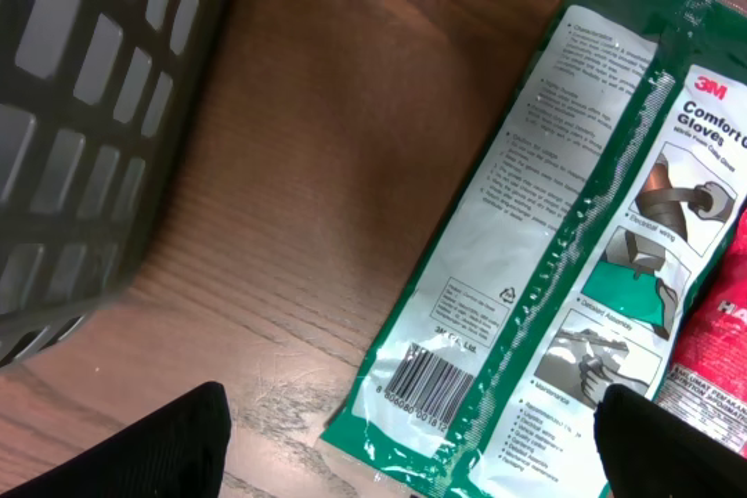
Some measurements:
Quick one, camera's view: which side of the green glove package is farther from the gripper, left or right?
right
Quick one, camera's view: which side of the green glove package is closer to the gripper, right or left?
left
